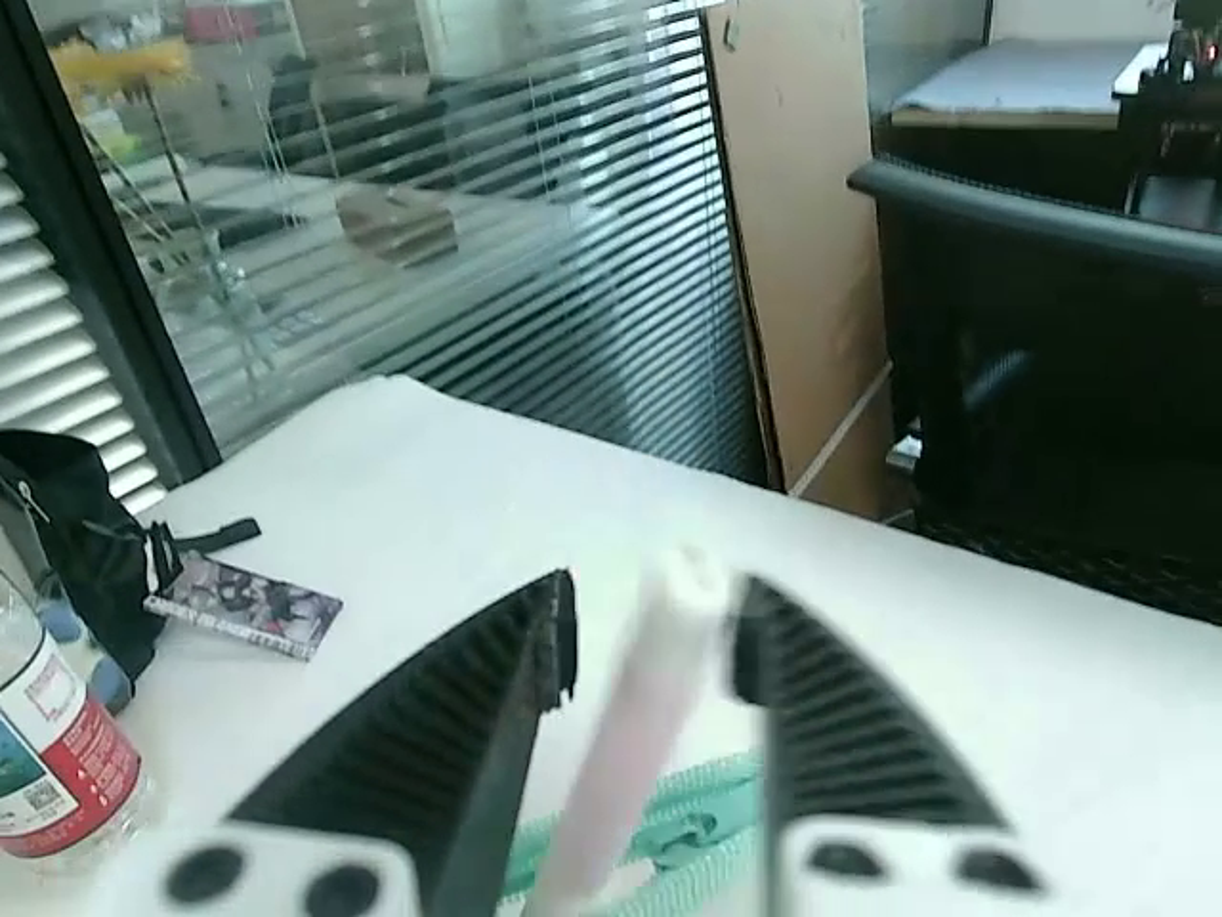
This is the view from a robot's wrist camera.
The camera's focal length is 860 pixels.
**Question:** Which one is farther, camera-wise: the small booklet or the black bag?
**Answer:** small booklet

**Question:** I need the length of the small booklet. In meters, please. Number only.
**Answer:** 0.097

**Question:** Grasp planning: width of the small booklet in meters? Number only.
**Answer:** 0.043

**Question:** How far off is the bottle from whoever took this picture in meters? Number only.
**Answer:** 0.352

